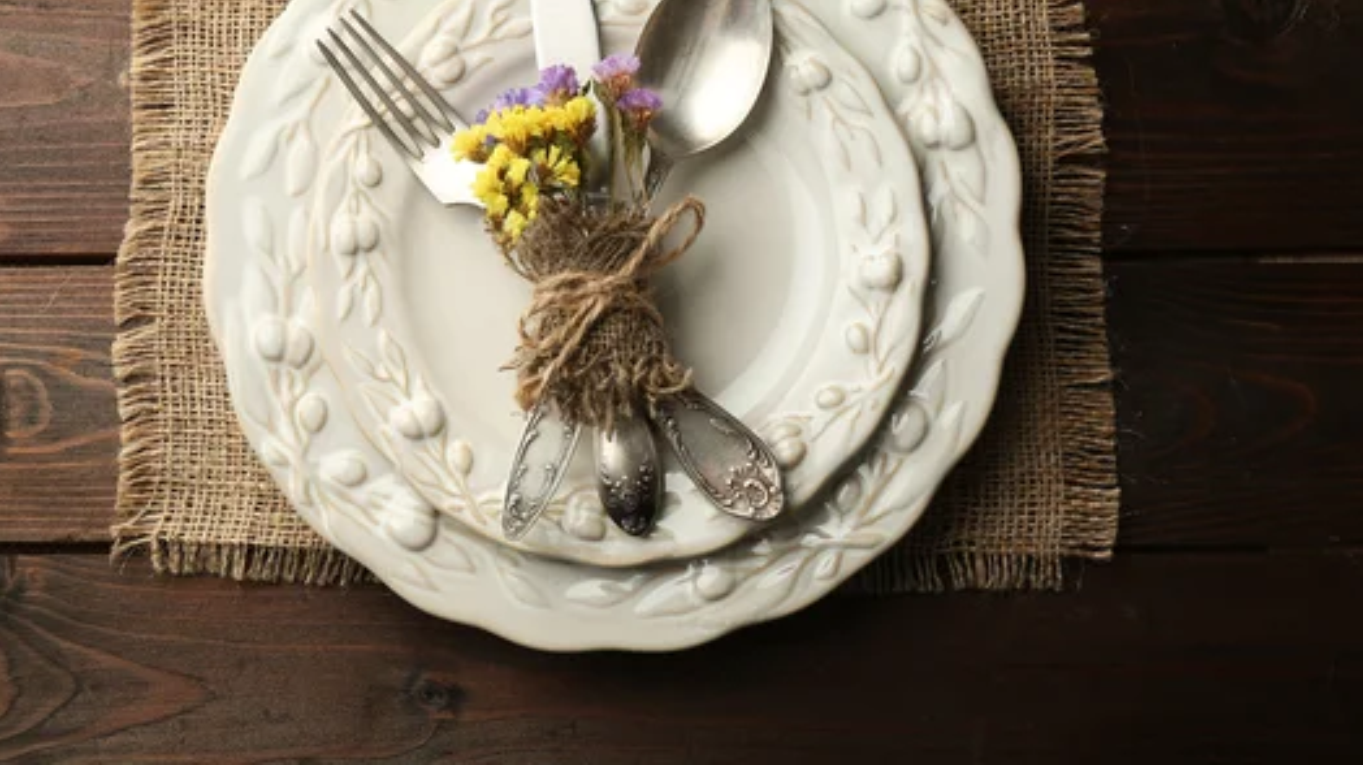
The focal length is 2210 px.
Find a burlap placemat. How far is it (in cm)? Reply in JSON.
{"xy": [971, 513], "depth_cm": 75.4}
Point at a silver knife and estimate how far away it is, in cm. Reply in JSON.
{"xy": [555, 48], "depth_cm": 71.5}
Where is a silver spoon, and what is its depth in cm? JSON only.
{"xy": [693, 120], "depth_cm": 71.7}
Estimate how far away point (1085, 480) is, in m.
0.760
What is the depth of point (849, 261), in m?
0.717
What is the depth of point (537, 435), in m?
0.706
